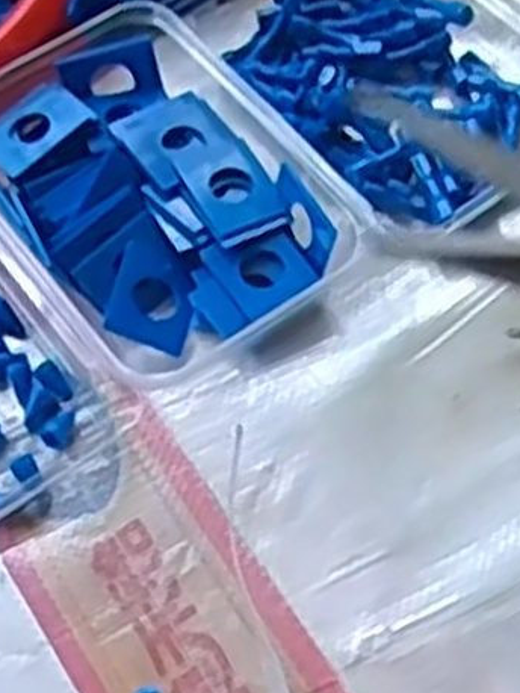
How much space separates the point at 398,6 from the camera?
52.9 centimetres

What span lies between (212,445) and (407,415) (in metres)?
0.073

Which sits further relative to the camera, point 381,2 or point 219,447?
point 381,2

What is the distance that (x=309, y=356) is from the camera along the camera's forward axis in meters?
0.458

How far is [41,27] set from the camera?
20.90 inches

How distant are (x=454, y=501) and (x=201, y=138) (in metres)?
0.184

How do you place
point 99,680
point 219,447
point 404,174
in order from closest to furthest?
point 99,680, point 219,447, point 404,174

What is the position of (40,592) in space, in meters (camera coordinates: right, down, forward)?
(-0.077, 0.086, 0.420)

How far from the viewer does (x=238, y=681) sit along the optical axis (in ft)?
1.292

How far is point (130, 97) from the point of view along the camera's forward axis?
522 mm

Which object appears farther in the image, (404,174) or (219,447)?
(404,174)

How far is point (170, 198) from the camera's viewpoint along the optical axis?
1.585 feet

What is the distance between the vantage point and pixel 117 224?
18.95 inches

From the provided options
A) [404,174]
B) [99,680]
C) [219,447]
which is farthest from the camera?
[404,174]

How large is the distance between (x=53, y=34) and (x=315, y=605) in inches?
10.86

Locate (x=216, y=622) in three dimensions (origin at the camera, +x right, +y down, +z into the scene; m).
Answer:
(-0.015, 0.094, 0.405)

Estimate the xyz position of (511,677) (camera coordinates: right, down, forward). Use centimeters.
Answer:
(8.3, 11.0, 38.6)

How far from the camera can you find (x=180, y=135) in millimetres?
498

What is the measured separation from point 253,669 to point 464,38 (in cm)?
29.1

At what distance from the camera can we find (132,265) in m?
0.475

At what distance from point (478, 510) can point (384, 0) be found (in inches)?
9.37

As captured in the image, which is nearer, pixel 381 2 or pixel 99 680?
pixel 99 680
